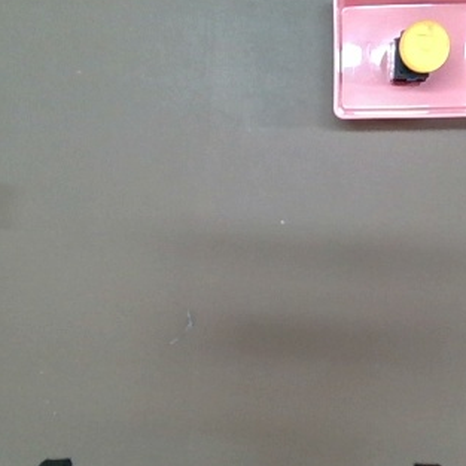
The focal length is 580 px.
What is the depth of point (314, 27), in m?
0.522
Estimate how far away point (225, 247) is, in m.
0.572
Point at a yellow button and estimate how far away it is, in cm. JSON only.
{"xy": [423, 43], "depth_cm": 44.4}
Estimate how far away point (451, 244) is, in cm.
56.2
